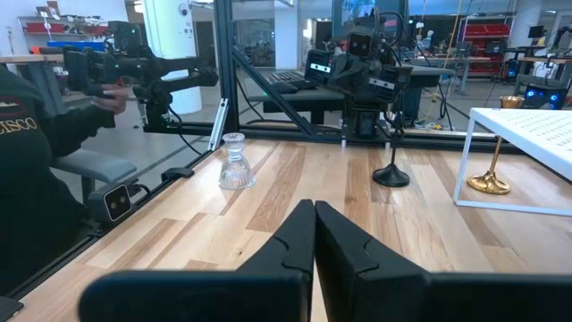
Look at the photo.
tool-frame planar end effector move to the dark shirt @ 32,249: Left 33.9 centimeters and down 18.1 centimeters
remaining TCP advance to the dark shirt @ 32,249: 21.6 centimeters
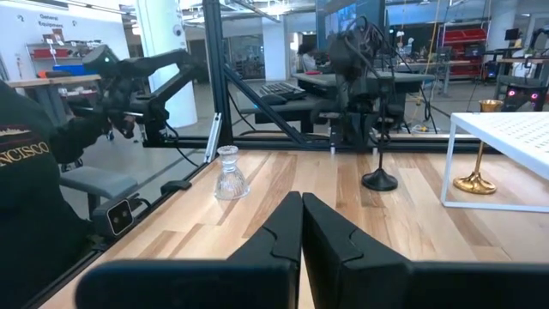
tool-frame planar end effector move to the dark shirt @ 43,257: Left 32.8 centimeters and down 20.9 centimeters
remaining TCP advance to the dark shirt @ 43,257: 21.3 centimeters
